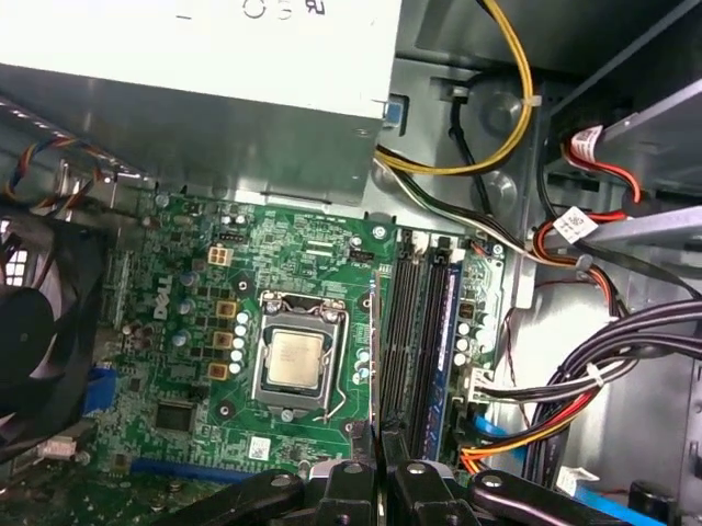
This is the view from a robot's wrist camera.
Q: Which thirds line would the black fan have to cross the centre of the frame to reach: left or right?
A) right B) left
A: A)
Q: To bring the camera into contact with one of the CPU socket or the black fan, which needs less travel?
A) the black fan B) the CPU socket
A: A)
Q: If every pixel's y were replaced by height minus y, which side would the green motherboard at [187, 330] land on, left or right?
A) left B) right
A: A)
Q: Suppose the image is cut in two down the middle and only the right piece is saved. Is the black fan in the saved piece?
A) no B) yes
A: A)
